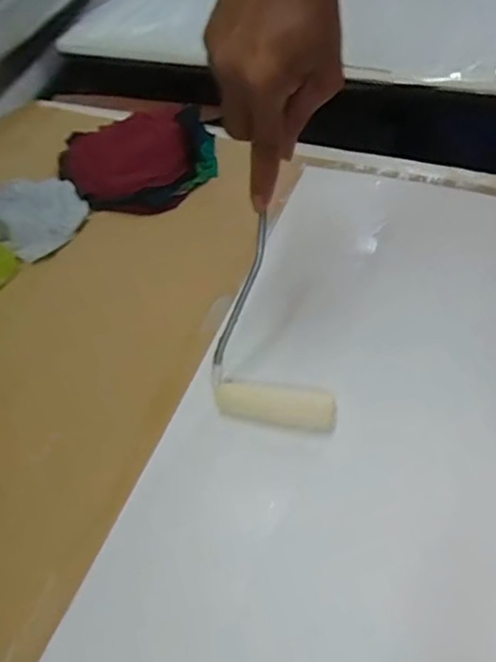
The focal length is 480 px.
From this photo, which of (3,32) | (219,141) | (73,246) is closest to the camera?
(73,246)

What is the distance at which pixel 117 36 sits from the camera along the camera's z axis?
2.689ft

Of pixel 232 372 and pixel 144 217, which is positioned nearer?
pixel 232 372

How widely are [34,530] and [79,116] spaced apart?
23.60 inches

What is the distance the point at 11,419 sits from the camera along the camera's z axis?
0.426m

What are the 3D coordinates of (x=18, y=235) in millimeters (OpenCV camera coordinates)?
(-246, -97, 571)

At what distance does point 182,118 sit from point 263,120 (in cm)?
35.1

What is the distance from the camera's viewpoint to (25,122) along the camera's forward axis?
2.429 ft

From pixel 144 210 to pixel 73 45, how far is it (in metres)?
0.392

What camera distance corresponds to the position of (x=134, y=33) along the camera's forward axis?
83.2 cm

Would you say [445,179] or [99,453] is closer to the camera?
[99,453]

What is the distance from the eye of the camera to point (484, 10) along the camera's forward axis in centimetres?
97.0

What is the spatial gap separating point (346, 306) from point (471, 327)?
16.4 centimetres

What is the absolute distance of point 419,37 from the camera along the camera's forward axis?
0.947 m

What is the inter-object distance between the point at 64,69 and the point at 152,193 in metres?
0.376

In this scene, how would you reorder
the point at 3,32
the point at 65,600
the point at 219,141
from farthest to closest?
1. the point at 3,32
2. the point at 219,141
3. the point at 65,600

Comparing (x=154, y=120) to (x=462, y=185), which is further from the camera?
(x=154, y=120)

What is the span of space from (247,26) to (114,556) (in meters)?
0.362

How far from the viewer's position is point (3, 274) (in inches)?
21.16

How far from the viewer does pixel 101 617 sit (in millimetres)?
321

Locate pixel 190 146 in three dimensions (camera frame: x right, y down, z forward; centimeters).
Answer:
(-6.5, -21.9, 63.8)

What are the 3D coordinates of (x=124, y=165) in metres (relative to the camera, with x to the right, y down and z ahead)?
(-0.146, -0.194, 0.639)

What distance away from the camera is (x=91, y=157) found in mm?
659
